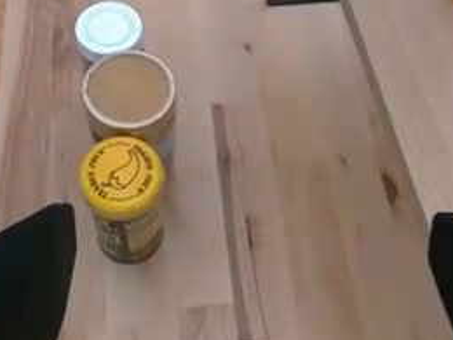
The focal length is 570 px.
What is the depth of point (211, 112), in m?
0.48
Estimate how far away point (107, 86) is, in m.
0.36
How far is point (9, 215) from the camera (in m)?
0.42
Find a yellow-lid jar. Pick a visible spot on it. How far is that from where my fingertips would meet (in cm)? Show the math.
Where the fingertips would meet: pixel (258, 235), depth ≈ 10.9 cm
Yellow-lid jar: pixel (121, 166), depth ≈ 32.7 cm
Ahead = object depth − fingertip depth = 32.7 − 10.9 = 21.8 cm
Right of the fingertips ≈ -5.8 cm
Down from the fingertips ≈ -0.3 cm
Straight-line distance = √(ahead² + right² + down²) = √(21.8² + (-5.8)² + (-0.3)²) = 22.6 cm
